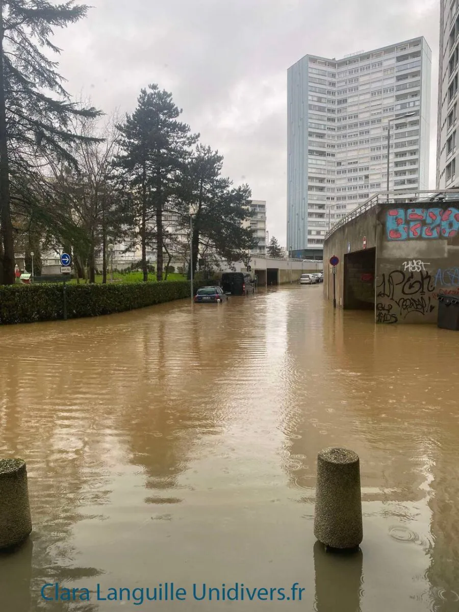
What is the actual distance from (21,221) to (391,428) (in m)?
25.1

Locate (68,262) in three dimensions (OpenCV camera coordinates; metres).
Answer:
(-6.42, -1.72, 18.64)

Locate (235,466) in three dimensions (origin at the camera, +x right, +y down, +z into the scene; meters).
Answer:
(0.06, 1.63, 4.76)

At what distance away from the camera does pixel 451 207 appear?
52.5ft

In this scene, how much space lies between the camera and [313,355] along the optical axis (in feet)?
36.9

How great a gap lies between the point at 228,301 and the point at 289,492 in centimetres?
3019

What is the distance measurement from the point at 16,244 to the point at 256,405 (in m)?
31.9

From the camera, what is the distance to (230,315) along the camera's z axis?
22.4 metres

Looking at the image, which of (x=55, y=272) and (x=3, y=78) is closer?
(x=3, y=78)

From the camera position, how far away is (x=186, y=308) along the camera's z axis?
28.0 m

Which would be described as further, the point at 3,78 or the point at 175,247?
the point at 175,247

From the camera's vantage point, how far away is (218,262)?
46.0 metres

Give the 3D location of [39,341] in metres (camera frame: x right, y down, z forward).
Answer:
(-5.50, 1.04, 13.48)

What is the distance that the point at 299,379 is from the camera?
868cm

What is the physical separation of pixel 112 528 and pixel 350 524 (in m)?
1.79

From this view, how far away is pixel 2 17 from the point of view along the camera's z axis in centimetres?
1958

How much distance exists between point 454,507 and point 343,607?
1.66 metres

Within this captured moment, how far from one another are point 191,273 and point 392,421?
31.7 meters

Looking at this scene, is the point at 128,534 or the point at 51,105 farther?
the point at 51,105

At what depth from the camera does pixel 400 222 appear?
16.3 meters

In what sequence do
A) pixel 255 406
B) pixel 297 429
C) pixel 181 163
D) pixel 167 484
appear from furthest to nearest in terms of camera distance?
pixel 181 163, pixel 255 406, pixel 297 429, pixel 167 484

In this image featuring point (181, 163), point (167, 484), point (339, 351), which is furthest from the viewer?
point (181, 163)

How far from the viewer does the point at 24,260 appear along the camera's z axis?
5047 cm
